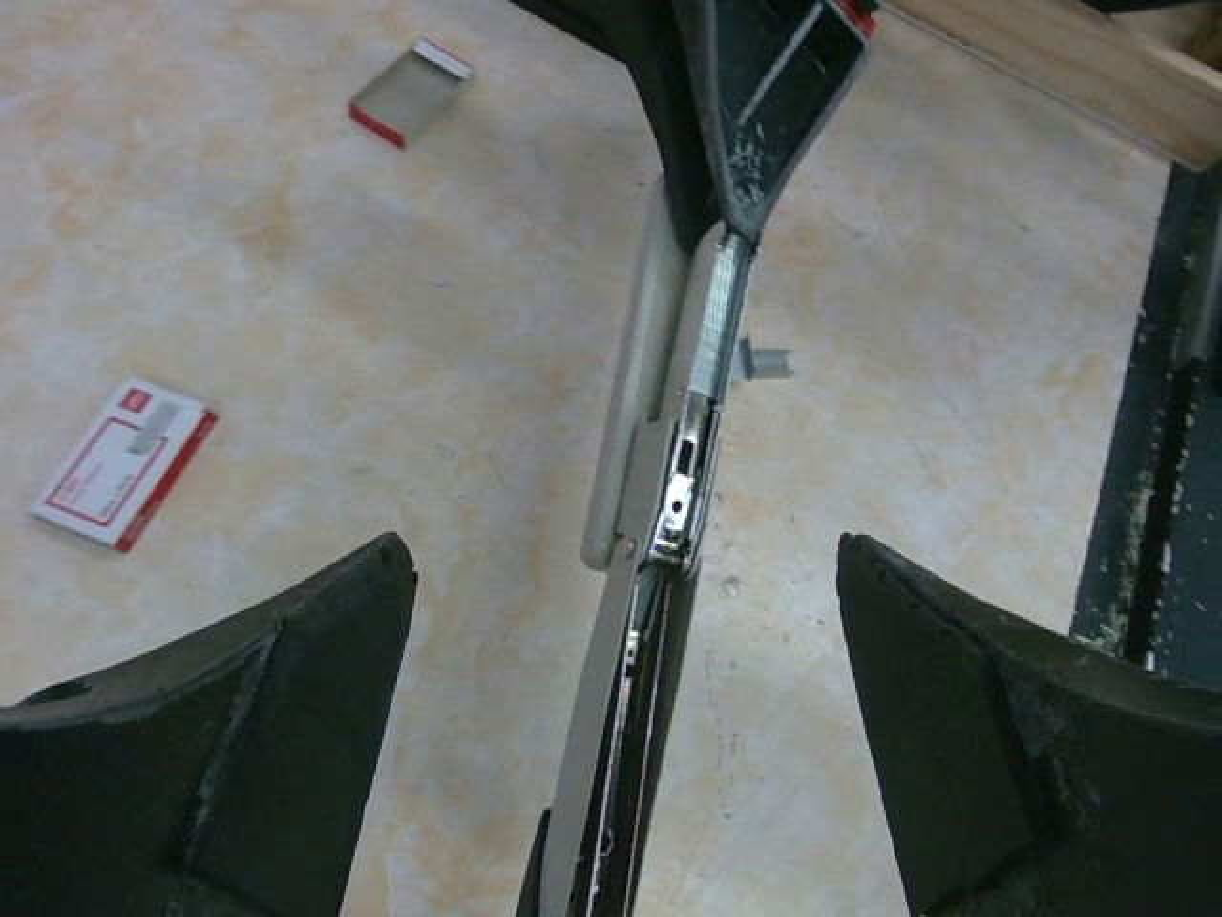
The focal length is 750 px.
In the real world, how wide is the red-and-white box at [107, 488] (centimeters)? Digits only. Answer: 4.1
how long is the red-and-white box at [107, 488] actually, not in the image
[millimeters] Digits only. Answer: 67
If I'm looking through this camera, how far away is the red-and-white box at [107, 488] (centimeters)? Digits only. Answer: 29.9
